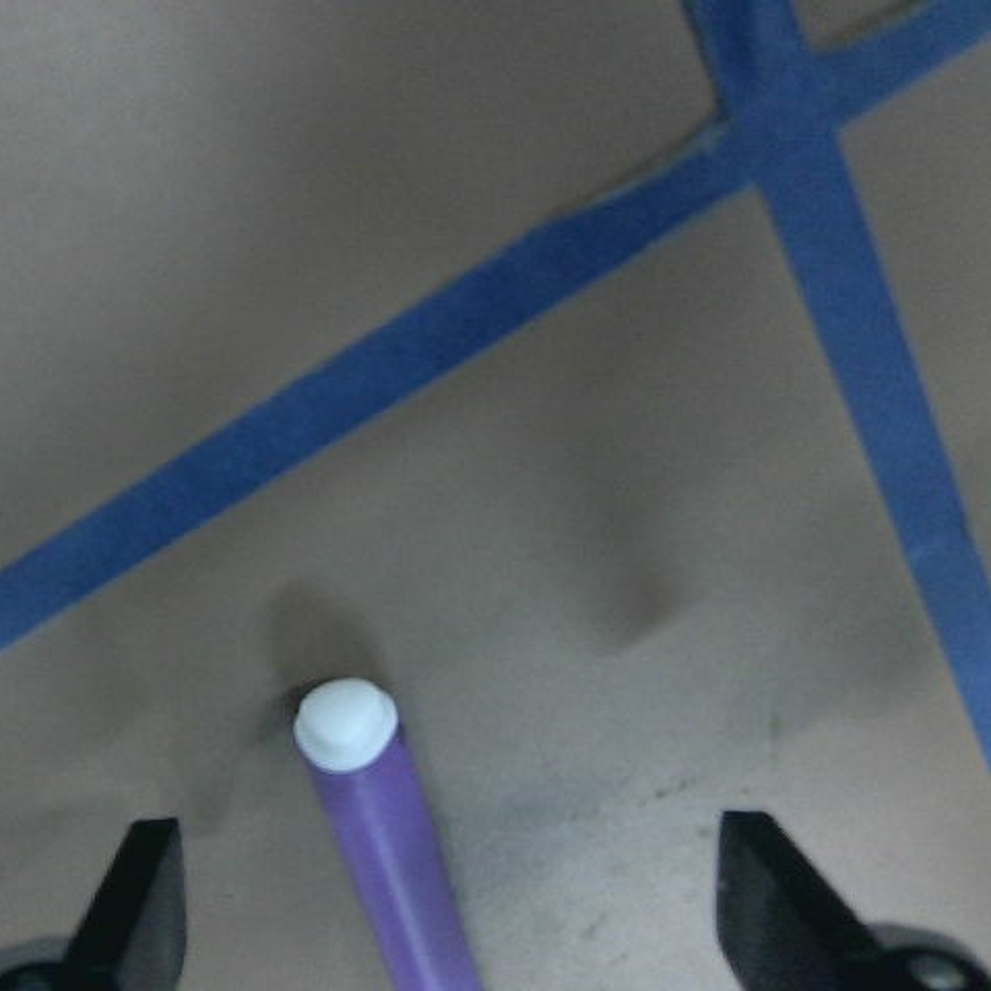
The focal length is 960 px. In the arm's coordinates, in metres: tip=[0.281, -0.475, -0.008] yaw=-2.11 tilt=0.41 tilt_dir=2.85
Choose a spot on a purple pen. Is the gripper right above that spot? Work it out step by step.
Purple pen: at (349, 733)
Where the gripper would land: (445, 842)
Gap right in the image ~ -0.016 m
Gap up in the image ~ 0.034 m
Image right, in the arm's axes = (cos(yaw), sin(yaw)) = (cos(-2.11), sin(-2.11)) = (-0.513, -0.858)
Image up, in the arm's axes = (-sin(yaw), cos(yaw)) = (0.858, -0.513)
Move = gap right * image right + gap up * image up = -0.016 * (-0.513, -0.858) + 0.034 * (0.858, -0.513) = (0.037, -0.004) m
Target = tip + move = (0.281, -0.475) + (0.037, -0.004) = (0.318, -0.479) m
Length of the move = sqrt(0.037**2 + (-0.004)**2) = 0.037 m
Lined up (within 0.02 m)? 0.037 >= 0.02, so no
